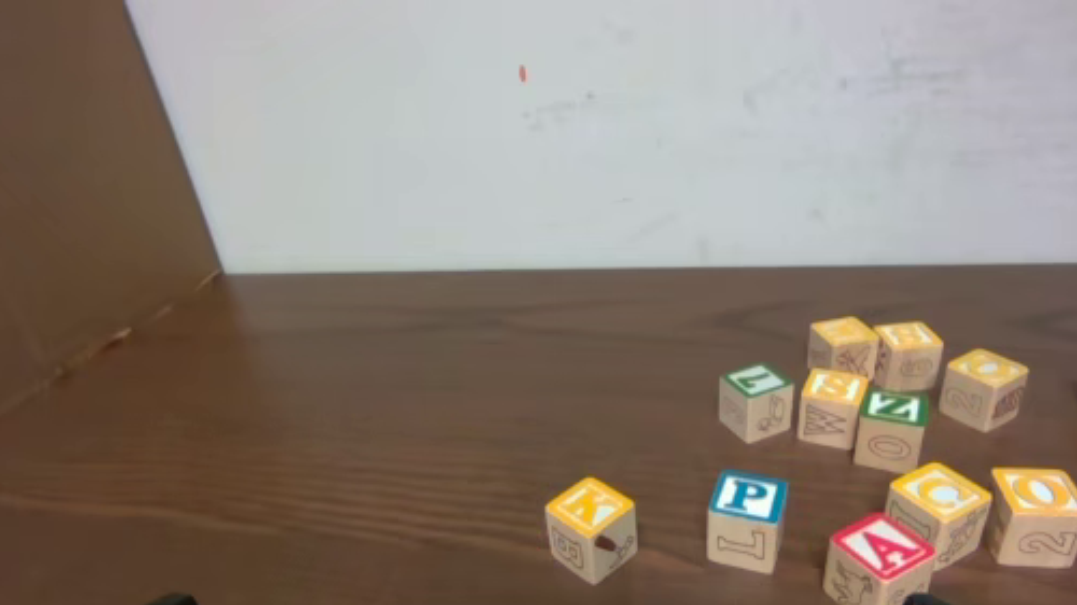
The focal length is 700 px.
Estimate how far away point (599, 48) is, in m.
0.537
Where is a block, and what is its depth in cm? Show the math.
Location: (877, 569)
Edge pixels: (838, 603), (910, 532)
Size in the image = sqrt((910 - 838)^2 + (603 - 532)^2) = 101 px
Real size: about 4.1 cm
Depth = focal length * real size / size in the image = 700 * 4.1 / 101 = 28.4 cm
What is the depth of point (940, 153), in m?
0.519
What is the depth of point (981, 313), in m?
0.484
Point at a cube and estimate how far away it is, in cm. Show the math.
Location: (1037, 530)
Edge pixels: (1035, 564), (1041, 470)
Size in the image = sqrt((1041 - 1035)^2 + (564 - 470)^2) = 94 px
Real size: about 4.0 cm
Depth = focal length * real size / size in the image = 700 * 4.0 / 94 = 29.8 cm
